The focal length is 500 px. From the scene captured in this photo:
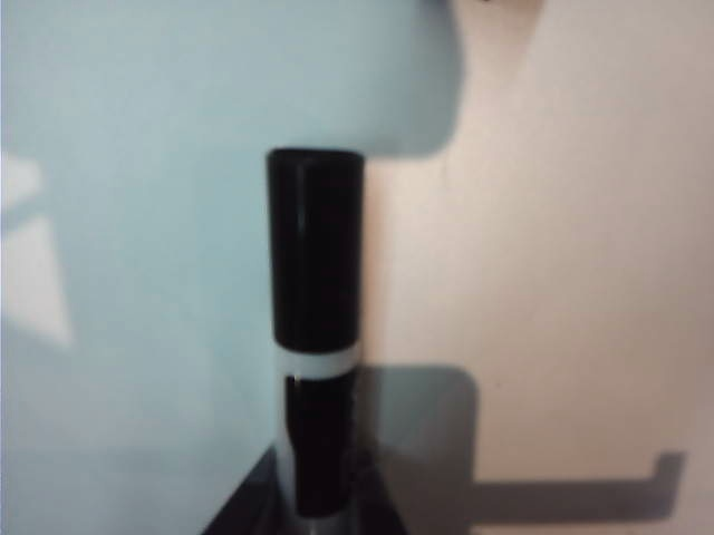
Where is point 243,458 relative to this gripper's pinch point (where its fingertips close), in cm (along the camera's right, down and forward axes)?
(-1.6, 0.2, 1.1)

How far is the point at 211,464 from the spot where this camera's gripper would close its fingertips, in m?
0.026

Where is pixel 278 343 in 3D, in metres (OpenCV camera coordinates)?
(-0.014, 0.012, 0.082)

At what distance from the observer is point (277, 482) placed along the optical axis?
0.087m

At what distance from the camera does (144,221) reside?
0.089 metres

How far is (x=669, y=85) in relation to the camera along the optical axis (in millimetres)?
84

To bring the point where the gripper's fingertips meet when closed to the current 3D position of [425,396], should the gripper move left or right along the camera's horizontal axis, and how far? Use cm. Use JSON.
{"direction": "right", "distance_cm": 2.1}

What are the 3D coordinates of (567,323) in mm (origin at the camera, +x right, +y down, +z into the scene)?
(38, 11, 97)

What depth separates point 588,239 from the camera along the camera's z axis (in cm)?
9.2

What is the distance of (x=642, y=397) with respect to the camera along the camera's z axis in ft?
0.337

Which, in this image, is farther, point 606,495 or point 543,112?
point 606,495

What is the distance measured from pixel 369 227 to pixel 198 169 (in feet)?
0.102

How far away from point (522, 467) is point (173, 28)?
0.346 feet

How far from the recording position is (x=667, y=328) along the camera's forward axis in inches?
3.85

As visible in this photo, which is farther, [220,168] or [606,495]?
[606,495]

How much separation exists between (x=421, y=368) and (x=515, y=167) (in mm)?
42

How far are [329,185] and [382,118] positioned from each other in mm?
20

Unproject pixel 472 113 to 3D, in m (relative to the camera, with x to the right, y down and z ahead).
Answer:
(0.018, -0.026, 0.085)

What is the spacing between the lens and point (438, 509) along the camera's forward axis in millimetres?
111

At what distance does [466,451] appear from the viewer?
106 mm

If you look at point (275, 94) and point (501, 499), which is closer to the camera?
point (275, 94)

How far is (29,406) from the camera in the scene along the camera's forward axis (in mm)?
101
